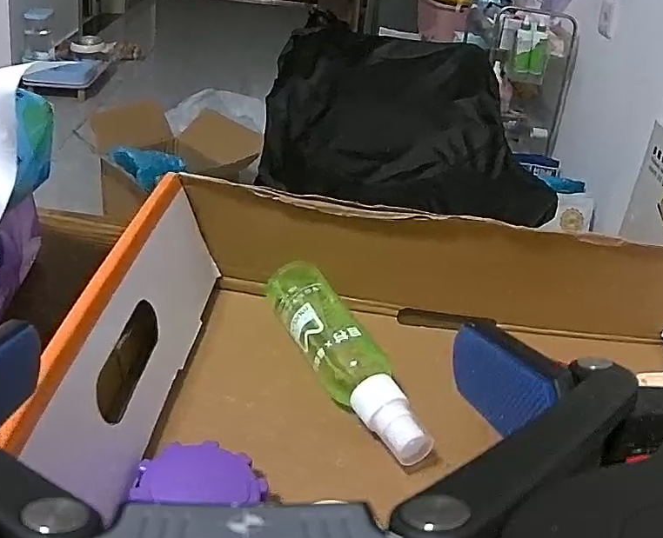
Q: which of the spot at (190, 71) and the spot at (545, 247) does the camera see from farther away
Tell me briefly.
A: Farther: the spot at (190, 71)
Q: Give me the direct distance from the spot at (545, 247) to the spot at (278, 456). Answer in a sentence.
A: That's roughly 17.5 centimetres.
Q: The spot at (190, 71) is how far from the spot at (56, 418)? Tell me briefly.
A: Roughly 281.5 centimetres.
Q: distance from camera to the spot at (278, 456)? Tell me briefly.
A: Approximately 27.6 centimetres.
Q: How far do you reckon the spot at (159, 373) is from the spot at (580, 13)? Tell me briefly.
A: Close to 175.7 centimetres.
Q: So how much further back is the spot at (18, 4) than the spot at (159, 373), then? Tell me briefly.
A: 193.8 centimetres.
